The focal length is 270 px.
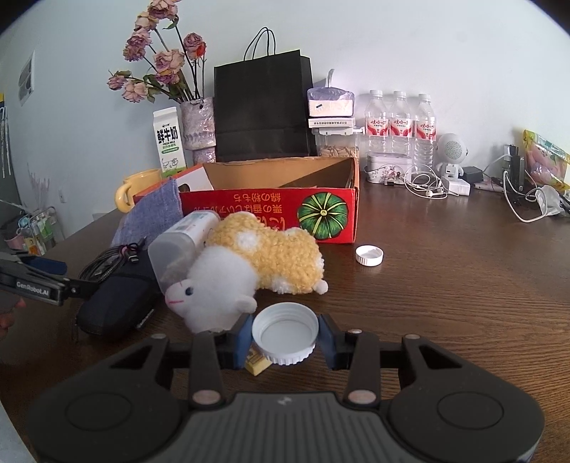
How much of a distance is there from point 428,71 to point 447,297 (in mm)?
623

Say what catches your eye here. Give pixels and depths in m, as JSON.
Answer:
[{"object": "small yellow packet", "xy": [257, 364], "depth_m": 0.165}, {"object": "red box", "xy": [271, 210], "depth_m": 0.314}, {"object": "big white cap", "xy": [284, 333], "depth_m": 0.138}, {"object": "table", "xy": [463, 285], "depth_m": 0.228}, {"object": "plush sheep", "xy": [246, 272], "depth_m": 0.194}]

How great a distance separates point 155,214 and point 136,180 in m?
0.248

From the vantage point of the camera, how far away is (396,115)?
1.829 feet

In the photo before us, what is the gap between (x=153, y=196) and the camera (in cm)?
33.3

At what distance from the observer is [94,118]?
2.808 feet

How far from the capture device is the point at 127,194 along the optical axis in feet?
1.622

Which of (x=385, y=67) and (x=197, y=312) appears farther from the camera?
(x=385, y=67)

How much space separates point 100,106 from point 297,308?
4.179ft

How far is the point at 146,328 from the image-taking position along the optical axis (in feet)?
0.695

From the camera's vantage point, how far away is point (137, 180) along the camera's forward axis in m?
0.497

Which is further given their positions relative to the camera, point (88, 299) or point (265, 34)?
point (265, 34)

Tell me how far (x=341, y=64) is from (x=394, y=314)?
655mm

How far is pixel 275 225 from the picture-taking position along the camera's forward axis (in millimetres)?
324

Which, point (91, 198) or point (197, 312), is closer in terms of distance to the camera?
point (197, 312)

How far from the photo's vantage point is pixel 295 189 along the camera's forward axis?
293 millimetres

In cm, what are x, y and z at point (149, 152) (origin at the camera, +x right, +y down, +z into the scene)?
(-52.5, -40.1, 86.9)

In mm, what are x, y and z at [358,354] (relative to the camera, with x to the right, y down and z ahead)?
(23, 31, 78)
